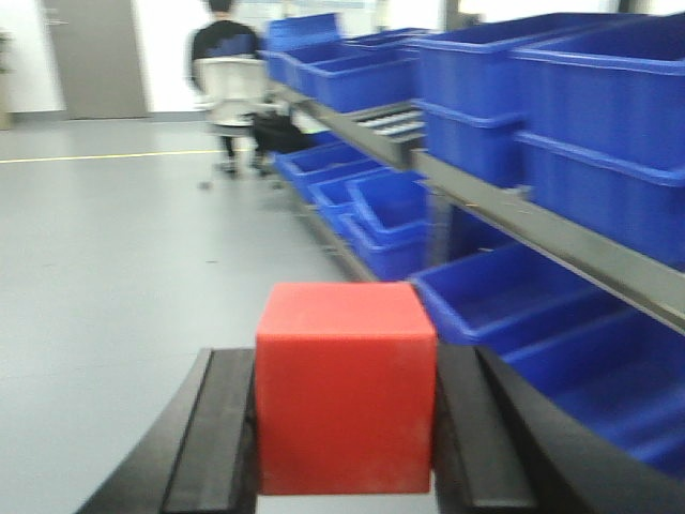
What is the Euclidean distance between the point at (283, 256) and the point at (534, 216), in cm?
~168.5 cm.
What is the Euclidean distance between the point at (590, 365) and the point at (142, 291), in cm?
~174.2 cm.
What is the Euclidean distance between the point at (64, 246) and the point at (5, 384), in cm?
~112.1 cm.
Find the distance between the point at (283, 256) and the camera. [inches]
~103.3 in.
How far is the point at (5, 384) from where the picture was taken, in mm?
~1683 mm.
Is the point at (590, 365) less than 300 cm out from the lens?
Yes.
